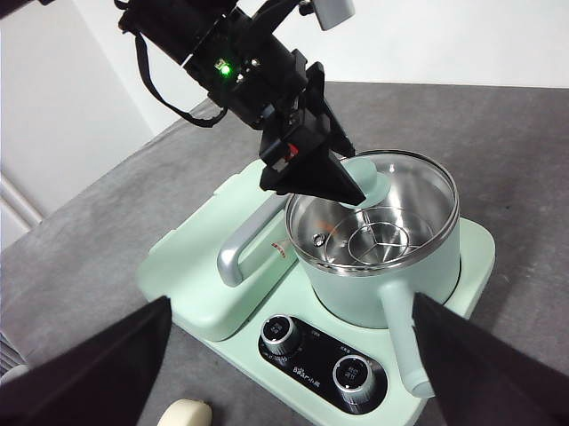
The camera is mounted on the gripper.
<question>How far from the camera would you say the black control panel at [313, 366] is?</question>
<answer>Approx. 36 cm.</answer>
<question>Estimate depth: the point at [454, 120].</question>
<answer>Approx. 67 cm.</answer>
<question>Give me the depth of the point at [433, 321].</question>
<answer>Approx. 10 cm.</answer>
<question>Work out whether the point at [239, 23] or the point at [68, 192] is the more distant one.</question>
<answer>The point at [68, 192].</answer>
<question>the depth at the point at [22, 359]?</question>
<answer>Approx. 56 cm.</answer>
